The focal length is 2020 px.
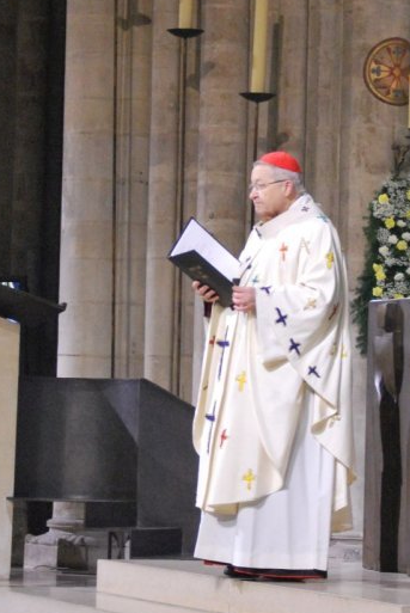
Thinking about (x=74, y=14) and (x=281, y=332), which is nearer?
(x=281, y=332)

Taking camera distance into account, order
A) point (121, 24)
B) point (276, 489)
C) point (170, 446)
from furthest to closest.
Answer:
point (121, 24) > point (170, 446) > point (276, 489)

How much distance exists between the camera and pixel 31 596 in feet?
28.4

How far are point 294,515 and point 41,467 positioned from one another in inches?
164

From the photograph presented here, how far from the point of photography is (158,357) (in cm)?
1313

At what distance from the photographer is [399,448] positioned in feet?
27.7

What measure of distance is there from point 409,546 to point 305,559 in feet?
2.67

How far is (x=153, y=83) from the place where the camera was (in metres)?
13.3

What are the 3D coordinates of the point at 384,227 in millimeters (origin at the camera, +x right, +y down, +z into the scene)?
(1100, -484, 12385)

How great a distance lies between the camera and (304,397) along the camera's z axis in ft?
24.9

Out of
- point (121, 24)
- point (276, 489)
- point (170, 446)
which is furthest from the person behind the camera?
point (121, 24)

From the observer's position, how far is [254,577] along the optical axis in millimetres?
7582

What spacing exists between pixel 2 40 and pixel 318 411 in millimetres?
12588

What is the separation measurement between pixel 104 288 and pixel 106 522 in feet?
5.87

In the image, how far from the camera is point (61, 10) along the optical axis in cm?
2051

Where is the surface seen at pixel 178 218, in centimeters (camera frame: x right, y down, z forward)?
(-17, -58, 1326)

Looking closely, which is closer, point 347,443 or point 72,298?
point 347,443

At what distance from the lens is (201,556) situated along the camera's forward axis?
7.77m

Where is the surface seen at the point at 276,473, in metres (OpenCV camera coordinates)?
(0.27, 0.62, 7.49)

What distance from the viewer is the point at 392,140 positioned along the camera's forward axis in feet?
41.9

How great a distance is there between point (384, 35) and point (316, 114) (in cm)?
68

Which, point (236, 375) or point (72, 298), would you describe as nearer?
point (236, 375)

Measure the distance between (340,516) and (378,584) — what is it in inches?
11.5
